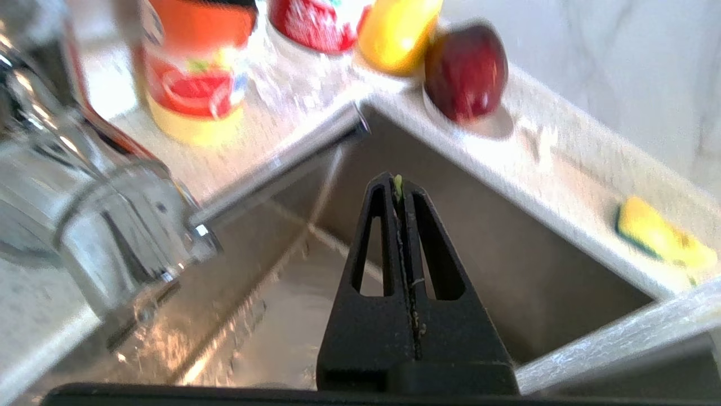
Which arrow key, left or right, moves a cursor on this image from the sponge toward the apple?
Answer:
left
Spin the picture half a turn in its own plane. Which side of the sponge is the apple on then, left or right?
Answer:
right
